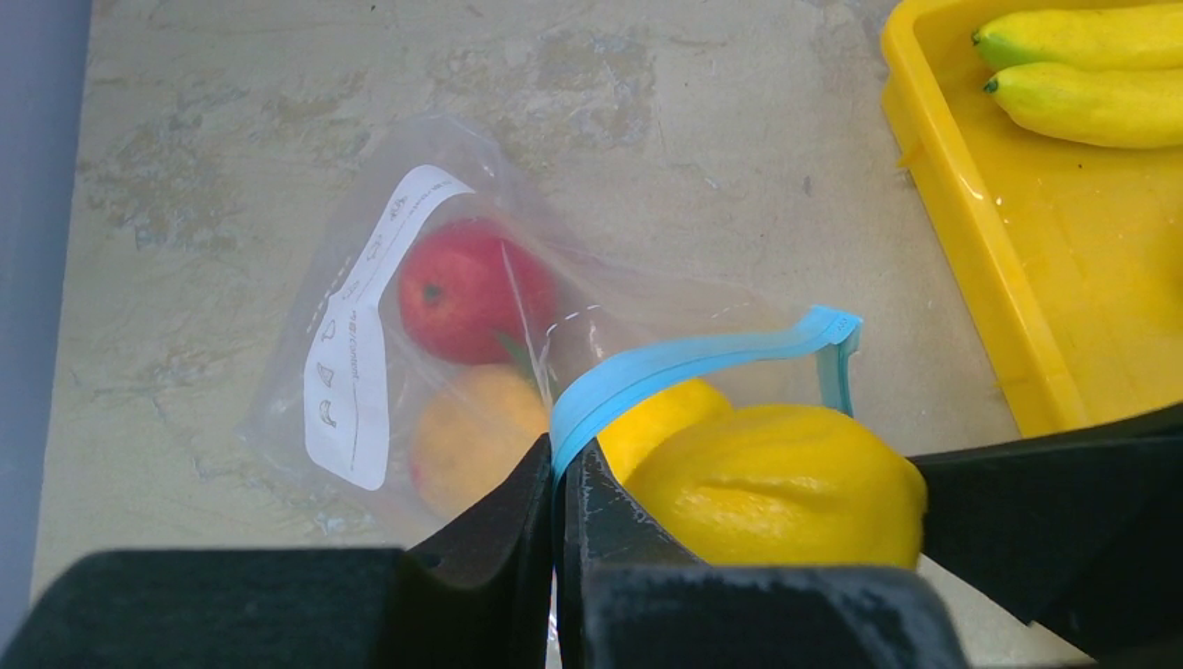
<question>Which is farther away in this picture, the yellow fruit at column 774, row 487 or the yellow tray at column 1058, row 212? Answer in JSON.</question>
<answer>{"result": "yellow tray"}</answer>
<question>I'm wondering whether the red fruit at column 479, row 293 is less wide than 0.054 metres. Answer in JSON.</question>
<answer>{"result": false}</answer>
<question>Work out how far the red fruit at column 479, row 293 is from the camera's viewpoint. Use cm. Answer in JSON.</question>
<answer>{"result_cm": 27.5}</answer>
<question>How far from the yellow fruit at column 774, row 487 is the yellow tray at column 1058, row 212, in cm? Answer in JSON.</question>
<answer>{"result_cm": 29.0}</answer>
